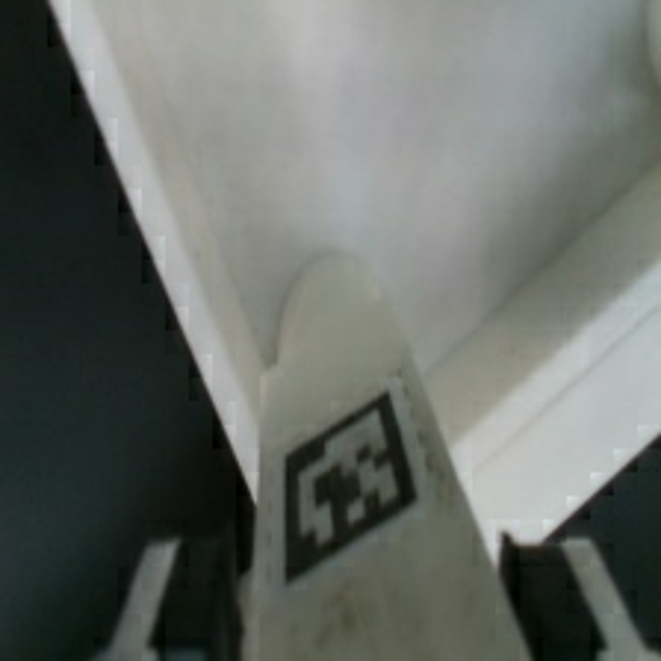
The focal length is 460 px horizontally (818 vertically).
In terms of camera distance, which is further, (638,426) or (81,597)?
(81,597)

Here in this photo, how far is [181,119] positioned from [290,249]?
0.035 m

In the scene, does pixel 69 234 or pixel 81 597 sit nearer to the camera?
pixel 69 234

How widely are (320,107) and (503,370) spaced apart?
64 mm

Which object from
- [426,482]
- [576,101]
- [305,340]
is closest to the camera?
[426,482]

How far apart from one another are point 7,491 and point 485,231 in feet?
0.496

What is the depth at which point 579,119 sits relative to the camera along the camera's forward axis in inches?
5.27

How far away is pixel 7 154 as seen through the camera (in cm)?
12.3

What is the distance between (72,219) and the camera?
0.419 ft

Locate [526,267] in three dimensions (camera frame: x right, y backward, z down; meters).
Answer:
(0.058, -0.142, -0.010)

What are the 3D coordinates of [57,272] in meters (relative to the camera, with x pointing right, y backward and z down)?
(-0.077, -0.130, -0.008)

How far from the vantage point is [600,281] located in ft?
0.412

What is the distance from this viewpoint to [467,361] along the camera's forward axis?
138mm

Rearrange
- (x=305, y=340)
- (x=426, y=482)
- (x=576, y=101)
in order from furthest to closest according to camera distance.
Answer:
1. (x=576, y=101)
2. (x=305, y=340)
3. (x=426, y=482)

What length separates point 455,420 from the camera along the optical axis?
0.126 m

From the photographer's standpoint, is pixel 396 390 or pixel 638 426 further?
pixel 638 426

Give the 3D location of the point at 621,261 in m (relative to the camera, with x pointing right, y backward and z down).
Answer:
(0.077, -0.125, -0.010)

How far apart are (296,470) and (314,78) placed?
0.219 ft

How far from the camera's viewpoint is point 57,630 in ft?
0.504

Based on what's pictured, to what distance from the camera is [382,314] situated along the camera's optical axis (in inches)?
4.11

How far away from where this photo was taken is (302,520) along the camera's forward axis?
0.075 m

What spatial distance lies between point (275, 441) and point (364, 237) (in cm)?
5.6

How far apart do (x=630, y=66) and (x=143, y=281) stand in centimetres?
14.2
